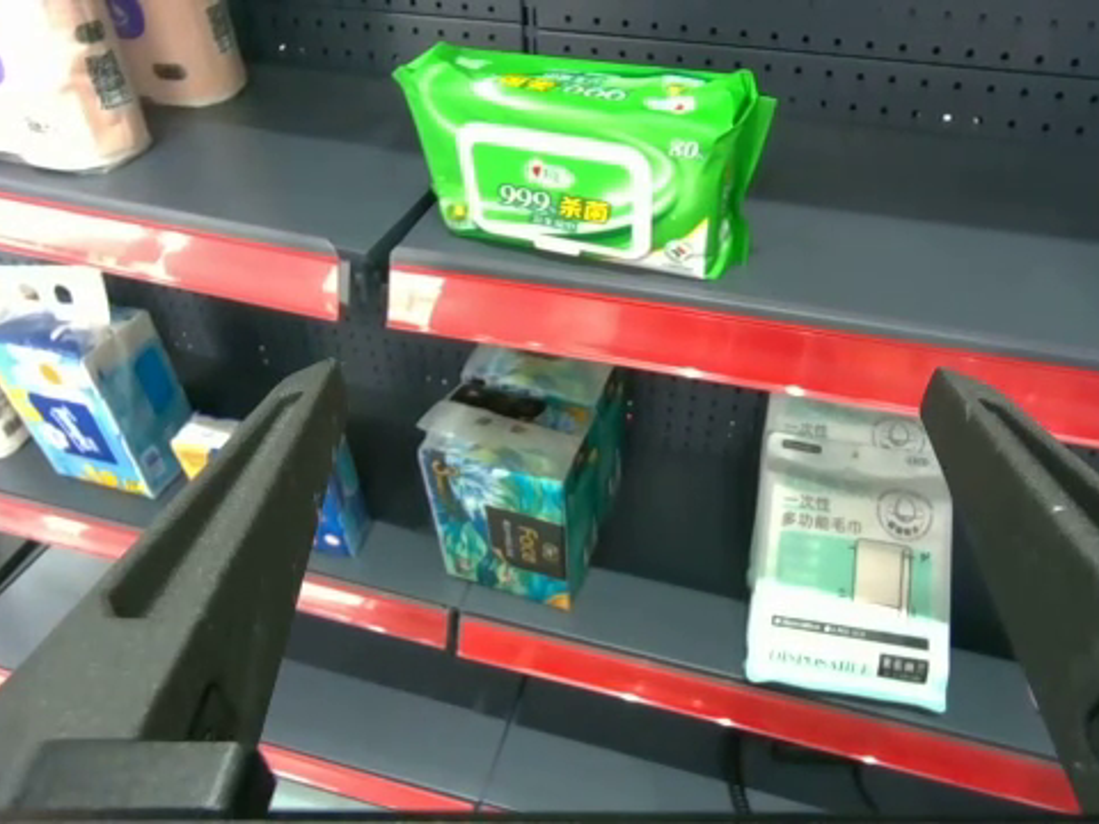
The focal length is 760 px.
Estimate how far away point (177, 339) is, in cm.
81.0
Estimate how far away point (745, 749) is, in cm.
95.0
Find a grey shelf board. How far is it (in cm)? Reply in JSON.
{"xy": [1095, 259], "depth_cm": 46.3}
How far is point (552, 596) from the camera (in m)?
0.700
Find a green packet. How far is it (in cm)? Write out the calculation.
Location: (591, 156)
Opposite edges: (424, 147), (752, 177)
Apparent span = √((752 - 424)² + (177 - 147)²) = 329 px
Real span ≈ 18.4 cm
Distance from the camera = focal length · real span / apparent span = 760 · 18.4 / 329 = 42.5 cm
